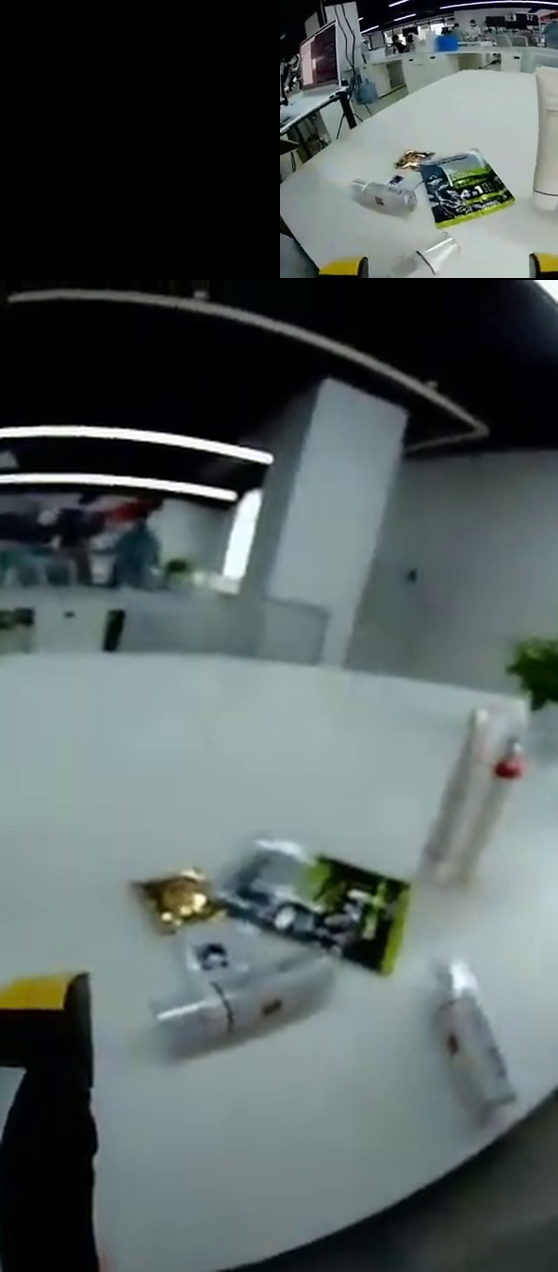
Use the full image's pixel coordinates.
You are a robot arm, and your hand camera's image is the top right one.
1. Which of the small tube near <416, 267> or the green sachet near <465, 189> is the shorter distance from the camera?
small tube
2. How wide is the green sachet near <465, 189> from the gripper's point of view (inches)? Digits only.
4.7
